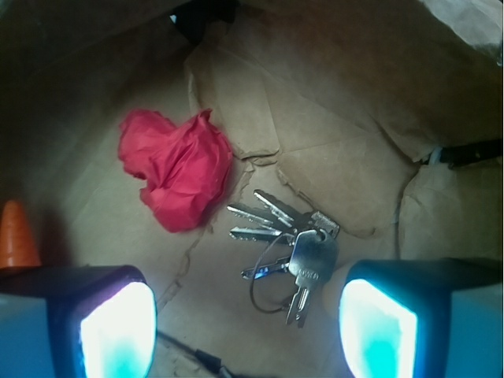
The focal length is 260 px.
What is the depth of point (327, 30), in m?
0.129
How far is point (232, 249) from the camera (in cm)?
13.9
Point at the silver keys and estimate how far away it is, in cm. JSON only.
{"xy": [313, 256], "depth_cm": 13.6}
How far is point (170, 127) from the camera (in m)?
0.105
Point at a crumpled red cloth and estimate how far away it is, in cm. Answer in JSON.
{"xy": [177, 169], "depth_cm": 10.3}
